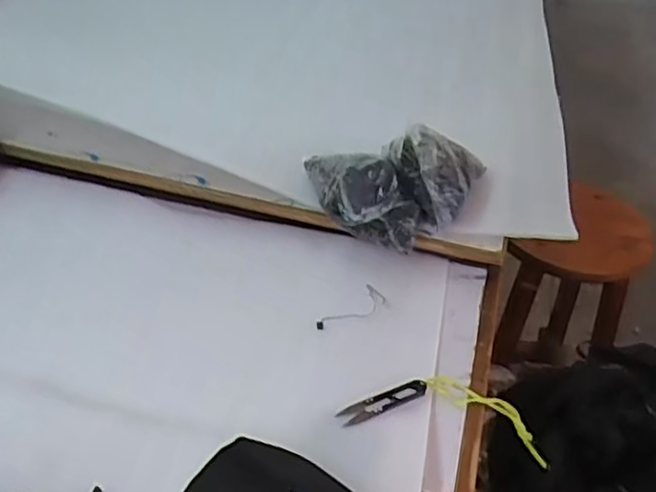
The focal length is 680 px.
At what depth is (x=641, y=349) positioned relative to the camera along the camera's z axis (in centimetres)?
98.2

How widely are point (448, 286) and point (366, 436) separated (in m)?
0.252

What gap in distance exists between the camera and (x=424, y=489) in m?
0.616

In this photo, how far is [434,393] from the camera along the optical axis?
27.17 inches

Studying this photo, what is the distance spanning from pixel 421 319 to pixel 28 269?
0.457 meters

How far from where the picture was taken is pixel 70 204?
85.8 centimetres

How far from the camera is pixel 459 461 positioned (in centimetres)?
65.4

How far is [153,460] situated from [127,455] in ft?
0.093

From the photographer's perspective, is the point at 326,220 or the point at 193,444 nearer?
the point at 193,444

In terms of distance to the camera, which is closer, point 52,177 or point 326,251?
point 326,251

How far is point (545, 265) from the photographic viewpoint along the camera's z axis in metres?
1.142

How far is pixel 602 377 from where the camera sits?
92.7 centimetres

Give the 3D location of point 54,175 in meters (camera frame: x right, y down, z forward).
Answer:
(-0.369, -0.095, 0.916)

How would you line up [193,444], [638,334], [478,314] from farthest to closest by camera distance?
1. [638,334]
2. [478,314]
3. [193,444]

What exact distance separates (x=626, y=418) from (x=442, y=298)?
0.842 feet

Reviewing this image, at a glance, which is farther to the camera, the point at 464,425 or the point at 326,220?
the point at 326,220

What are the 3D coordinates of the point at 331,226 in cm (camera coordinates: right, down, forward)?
(0.4, -2.5, 84.1)

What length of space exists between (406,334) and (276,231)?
209 mm

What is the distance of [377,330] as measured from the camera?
0.761 meters

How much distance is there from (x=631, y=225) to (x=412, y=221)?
0.605 m

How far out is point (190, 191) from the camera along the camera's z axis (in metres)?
0.880

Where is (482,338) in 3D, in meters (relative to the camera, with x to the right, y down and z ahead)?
(0.176, 0.106, 0.774)

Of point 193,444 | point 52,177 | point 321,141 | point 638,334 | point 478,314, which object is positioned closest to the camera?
point 193,444
